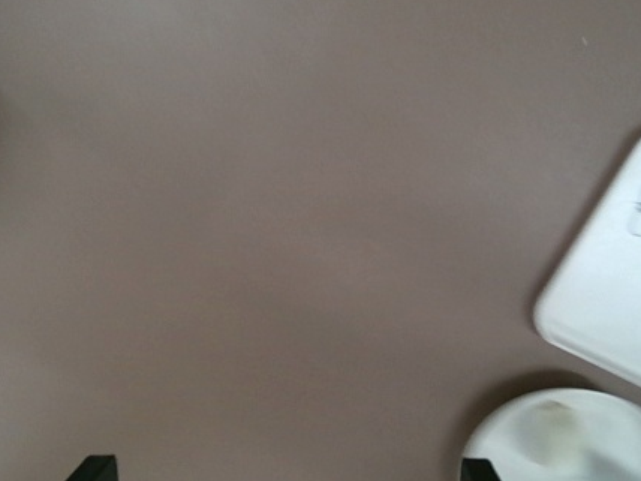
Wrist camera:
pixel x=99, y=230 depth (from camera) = 52.8 cm
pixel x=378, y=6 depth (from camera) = 48.6 cm
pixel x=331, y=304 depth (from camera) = 54.4 cm
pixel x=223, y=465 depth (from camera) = 58.2 cm
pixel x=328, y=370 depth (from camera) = 55.9 cm
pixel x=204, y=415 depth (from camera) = 56.9 cm
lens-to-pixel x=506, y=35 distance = 49.1 cm
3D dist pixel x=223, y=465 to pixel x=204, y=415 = 5.9 cm
